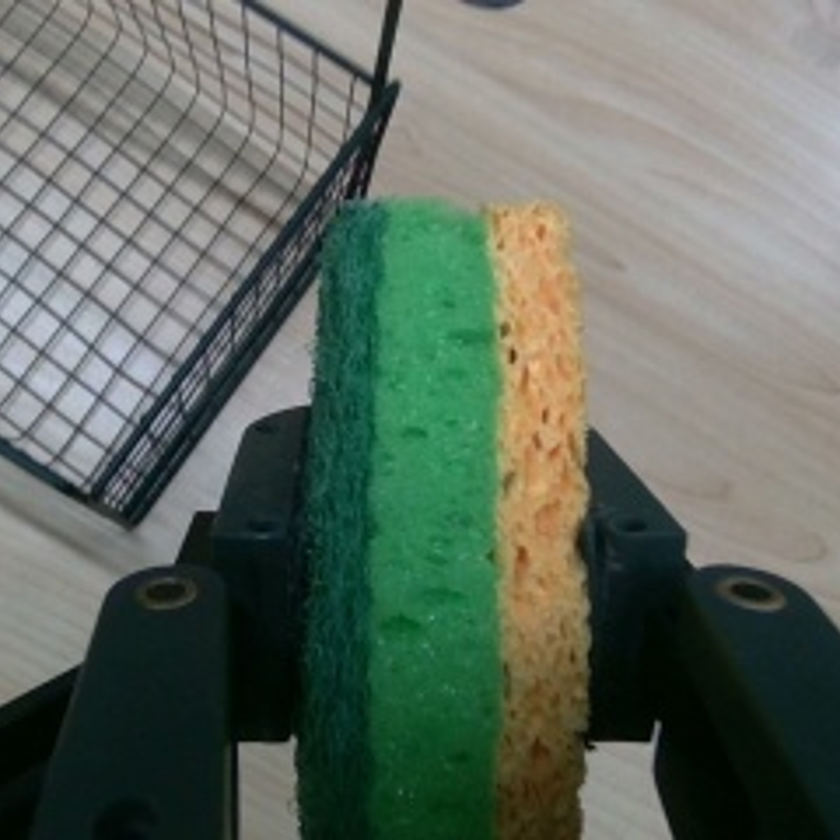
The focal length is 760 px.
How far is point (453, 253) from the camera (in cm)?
7.9
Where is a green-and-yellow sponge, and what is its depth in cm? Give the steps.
Location: (446, 628)
Opposite edges: (309, 519), (579, 519)
Apparent size = 579 − 309 = 270 px
Real size ≈ 2.6 cm
Distance = focal length × real size ÷ apparent size = 760 × 2.6 ÷ 270 = 7.3 cm
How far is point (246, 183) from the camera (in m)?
0.287
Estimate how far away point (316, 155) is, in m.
0.293
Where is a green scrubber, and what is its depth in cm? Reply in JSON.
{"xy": [404, 680], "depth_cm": 6.7}
